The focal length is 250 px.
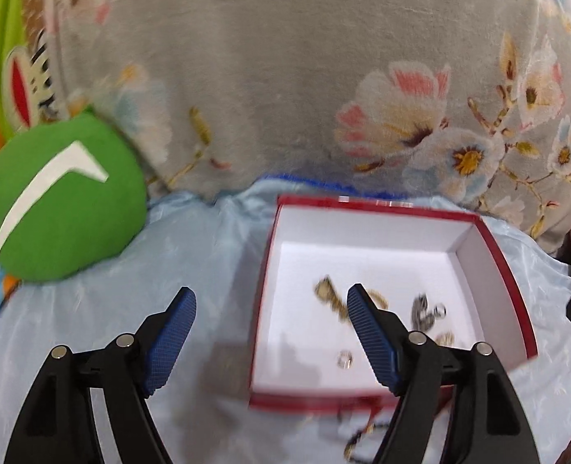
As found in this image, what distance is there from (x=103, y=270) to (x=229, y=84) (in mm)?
346

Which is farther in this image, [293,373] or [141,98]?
[141,98]

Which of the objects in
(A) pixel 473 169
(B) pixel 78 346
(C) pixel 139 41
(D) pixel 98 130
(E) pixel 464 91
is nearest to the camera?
(B) pixel 78 346

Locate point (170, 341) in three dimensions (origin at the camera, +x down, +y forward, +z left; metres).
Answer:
(0.042, 0.082, 0.042)

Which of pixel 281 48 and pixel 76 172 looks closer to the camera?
pixel 281 48

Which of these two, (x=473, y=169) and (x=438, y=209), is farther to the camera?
(x=473, y=169)

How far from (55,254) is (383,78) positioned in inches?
21.97

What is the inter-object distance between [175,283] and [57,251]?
21.1 cm

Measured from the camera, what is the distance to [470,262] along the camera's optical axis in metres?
0.333

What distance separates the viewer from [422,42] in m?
0.233

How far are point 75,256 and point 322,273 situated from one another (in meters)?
0.389

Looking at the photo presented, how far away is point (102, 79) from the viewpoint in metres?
0.289

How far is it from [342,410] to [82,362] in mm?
245

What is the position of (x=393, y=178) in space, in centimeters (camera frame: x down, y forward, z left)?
(-9.6, 42.5, -19.7)

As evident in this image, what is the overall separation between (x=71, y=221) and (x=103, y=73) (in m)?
0.257

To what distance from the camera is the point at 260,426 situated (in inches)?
7.76

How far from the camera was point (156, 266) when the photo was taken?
1.099ft

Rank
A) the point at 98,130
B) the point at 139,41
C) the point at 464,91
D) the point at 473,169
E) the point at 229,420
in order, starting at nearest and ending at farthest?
the point at 229,420 → the point at 139,41 → the point at 464,91 → the point at 98,130 → the point at 473,169

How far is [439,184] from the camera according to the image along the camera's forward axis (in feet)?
1.357

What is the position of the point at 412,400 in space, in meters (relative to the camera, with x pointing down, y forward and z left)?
(0.044, 0.049, -0.034)

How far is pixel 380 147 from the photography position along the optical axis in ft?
1.244

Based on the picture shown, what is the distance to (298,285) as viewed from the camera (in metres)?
0.336

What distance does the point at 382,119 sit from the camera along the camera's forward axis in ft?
1.115
